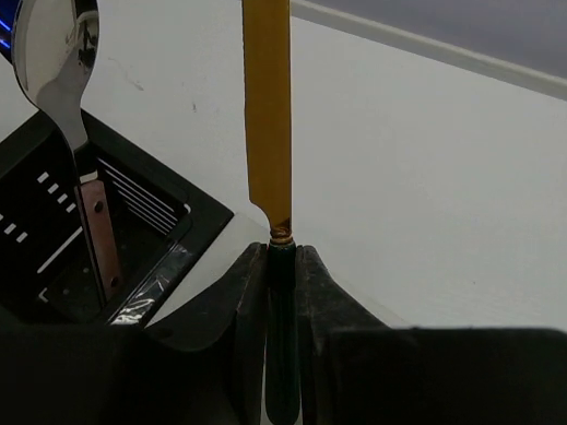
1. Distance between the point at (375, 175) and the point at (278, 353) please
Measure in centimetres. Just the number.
25.0
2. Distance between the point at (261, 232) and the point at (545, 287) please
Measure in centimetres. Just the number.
26.3
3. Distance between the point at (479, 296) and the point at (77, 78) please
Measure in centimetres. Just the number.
30.2
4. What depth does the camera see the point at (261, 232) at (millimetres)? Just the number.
191
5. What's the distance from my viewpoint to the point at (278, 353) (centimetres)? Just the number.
13.1
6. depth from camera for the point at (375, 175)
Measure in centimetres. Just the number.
35.7
